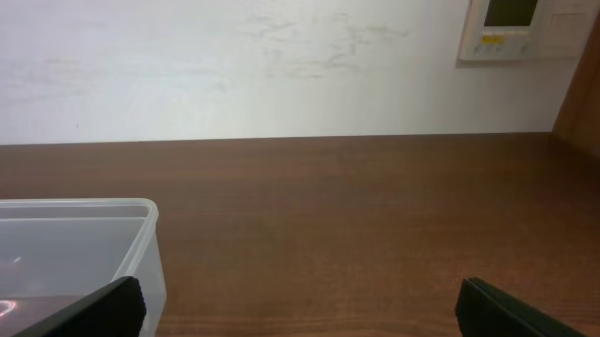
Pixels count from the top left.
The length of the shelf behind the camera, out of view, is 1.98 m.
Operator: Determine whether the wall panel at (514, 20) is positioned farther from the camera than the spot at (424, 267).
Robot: Yes
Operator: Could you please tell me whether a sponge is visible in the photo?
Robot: No, there isn't one.
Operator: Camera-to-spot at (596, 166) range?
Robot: Estimated at 54 centimeters.
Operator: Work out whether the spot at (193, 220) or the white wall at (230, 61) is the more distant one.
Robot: The white wall at (230, 61) is deeper.
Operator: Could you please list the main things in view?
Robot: Brown surface, clear plastic container, pale wall, wall-mounted device, dark gripper tips.
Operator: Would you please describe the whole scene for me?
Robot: A dark brown wooden-looking surface stretches back to a pale wall, with a translucent container at the left edge. A white device with a dark screen is mounted on the wall at the upper right. Two dark gripper tips show at the bottom corners.
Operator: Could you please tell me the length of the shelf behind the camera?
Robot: The shelf behind the camera is 1.98 m long.
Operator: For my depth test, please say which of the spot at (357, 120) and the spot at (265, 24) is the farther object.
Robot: The spot at (357, 120) is deeper.
